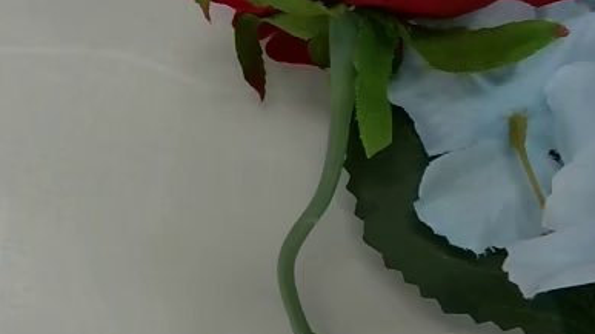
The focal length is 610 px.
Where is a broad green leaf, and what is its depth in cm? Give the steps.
Pixel: (451, 51)
Opposite edges: (417, 49), (550, 44)
Size in the image = √((550 - 417)² + (49 - 44)²) = 133 px
Physical size ≈ 2.6 cm
Depth = focal length · physical size / size in the image = 610 · 2.6 / 133 = 11.9 cm
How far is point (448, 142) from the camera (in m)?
0.144
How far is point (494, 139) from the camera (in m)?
0.137
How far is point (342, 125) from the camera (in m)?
0.136
